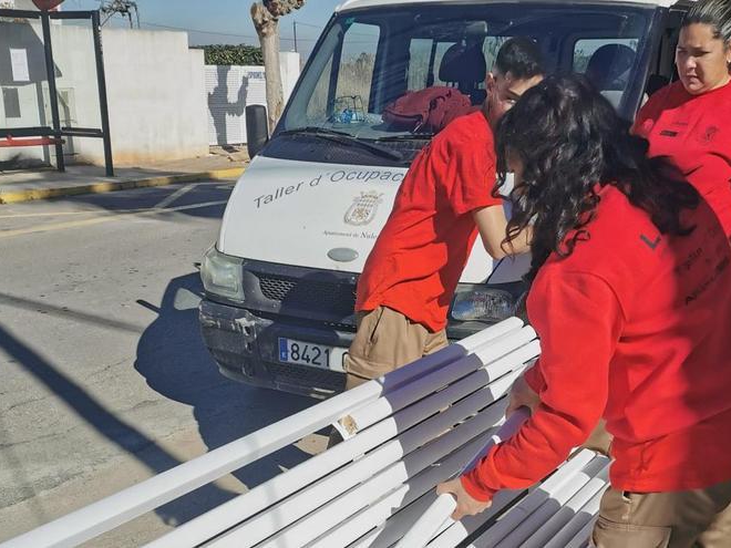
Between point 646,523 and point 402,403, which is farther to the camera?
point 402,403

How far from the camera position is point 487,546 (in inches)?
92.9

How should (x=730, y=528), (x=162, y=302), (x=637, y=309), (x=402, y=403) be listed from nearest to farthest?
(x=637, y=309) → (x=730, y=528) → (x=402, y=403) → (x=162, y=302)

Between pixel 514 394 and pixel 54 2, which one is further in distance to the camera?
pixel 54 2

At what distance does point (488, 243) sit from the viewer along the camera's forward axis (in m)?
2.76

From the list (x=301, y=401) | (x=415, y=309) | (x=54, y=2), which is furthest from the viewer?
(x=54, y=2)

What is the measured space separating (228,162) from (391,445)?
50.7 ft

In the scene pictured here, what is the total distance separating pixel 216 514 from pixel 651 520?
0.96 m

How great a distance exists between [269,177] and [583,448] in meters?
2.01

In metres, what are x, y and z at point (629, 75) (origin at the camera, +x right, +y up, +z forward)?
(1.29, 0.97, 4.04)

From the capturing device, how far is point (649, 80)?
407 cm

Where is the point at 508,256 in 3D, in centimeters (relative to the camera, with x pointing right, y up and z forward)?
(53, 7, 304)

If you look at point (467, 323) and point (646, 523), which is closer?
point (646, 523)

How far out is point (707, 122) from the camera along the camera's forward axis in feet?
10.3

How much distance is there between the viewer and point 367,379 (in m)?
3.09

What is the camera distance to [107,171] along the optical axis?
579 inches

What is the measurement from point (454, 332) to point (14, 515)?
2.08m

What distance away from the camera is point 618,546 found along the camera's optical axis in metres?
1.86

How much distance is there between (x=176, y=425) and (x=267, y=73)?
14.1 meters

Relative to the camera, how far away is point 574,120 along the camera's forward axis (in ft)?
5.42

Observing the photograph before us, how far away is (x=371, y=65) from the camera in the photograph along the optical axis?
15.9ft

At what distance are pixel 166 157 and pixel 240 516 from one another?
16.3 meters

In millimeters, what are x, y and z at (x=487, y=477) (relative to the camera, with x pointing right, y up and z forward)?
(265, -442, 1781)
